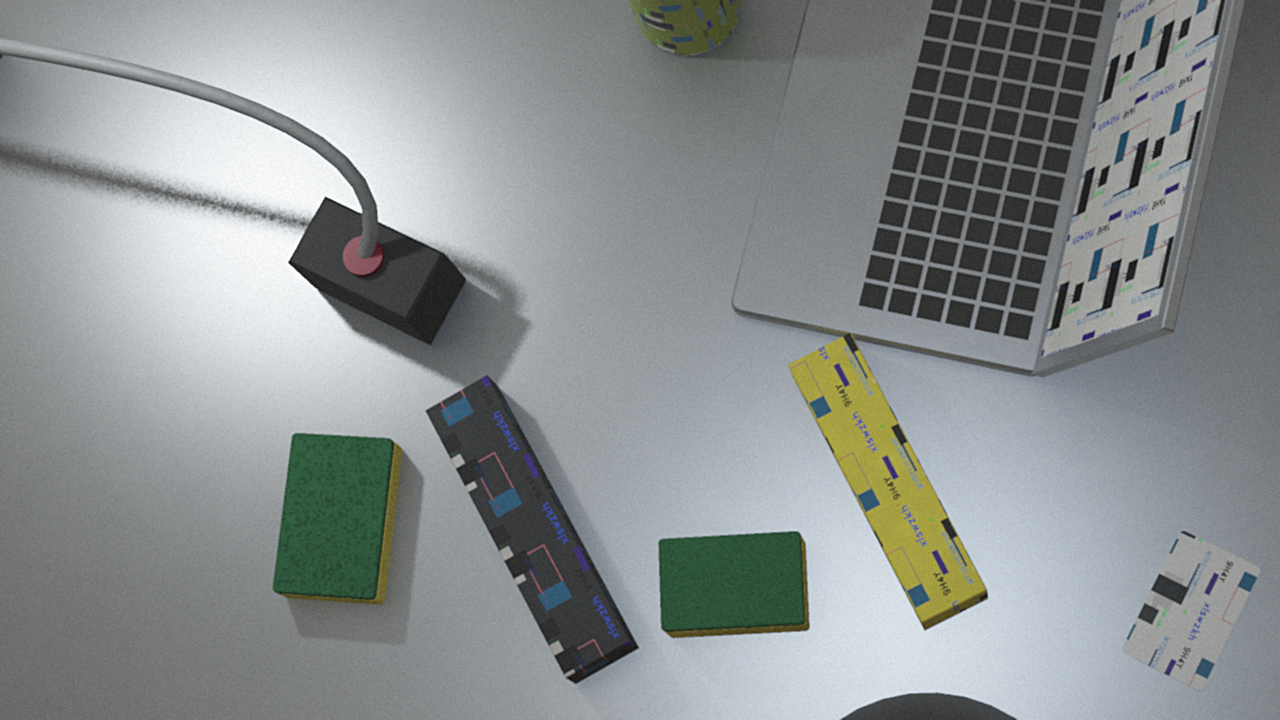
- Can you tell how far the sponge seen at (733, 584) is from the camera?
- 1.47m
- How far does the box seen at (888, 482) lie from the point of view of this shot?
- 1.47m
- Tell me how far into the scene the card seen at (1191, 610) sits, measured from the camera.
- 1.46m
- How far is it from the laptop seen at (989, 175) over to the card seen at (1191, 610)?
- 0.31m
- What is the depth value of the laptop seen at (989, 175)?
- 1.53m
